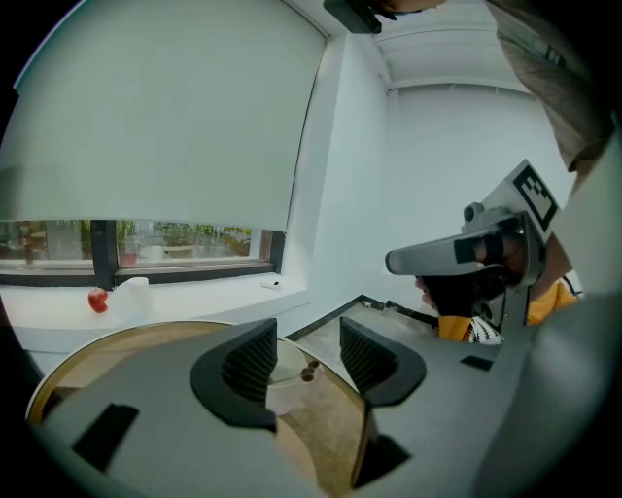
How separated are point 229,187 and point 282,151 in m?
0.356

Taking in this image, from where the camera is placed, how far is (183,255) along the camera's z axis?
66.2 cm

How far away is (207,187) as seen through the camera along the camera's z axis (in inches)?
19.41

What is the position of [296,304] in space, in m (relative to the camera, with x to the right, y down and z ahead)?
(-0.079, 0.297, 0.756)

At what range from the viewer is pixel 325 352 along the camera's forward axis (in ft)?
2.637

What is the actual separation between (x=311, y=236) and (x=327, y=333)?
2.372 feet

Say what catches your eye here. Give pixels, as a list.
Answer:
- small white cup [284, 390]
- spoon [312, 370]

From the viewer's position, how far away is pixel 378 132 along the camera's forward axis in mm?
1099

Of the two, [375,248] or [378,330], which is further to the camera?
[375,248]

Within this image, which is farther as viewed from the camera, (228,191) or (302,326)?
(302,326)

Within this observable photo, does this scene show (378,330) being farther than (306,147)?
Yes

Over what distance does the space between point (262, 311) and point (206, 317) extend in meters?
0.237

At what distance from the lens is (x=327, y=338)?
92.8 centimetres

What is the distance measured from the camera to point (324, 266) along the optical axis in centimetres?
86.5

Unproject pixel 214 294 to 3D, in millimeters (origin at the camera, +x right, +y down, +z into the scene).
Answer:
(-413, 190, 544)

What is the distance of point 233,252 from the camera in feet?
2.943

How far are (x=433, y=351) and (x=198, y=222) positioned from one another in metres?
1.688

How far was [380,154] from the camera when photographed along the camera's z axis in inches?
47.13
